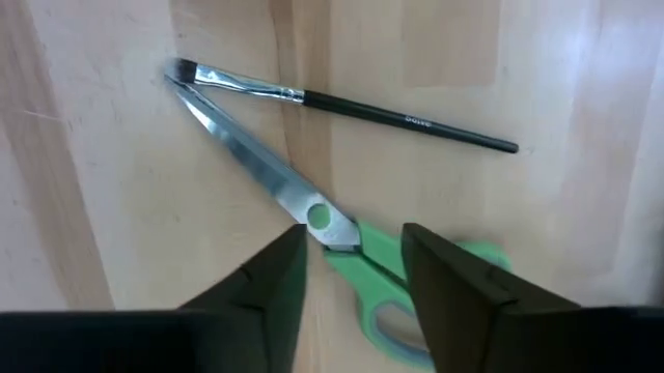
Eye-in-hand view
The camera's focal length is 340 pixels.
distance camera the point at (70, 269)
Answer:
About 140 mm
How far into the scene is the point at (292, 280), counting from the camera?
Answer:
About 80 mm
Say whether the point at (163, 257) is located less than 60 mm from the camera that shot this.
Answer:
No
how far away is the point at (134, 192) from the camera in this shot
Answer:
About 136 mm
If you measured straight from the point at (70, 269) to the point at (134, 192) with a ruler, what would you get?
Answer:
About 44 mm
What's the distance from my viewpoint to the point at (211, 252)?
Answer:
About 150 mm
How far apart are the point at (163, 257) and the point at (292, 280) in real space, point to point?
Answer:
About 92 mm
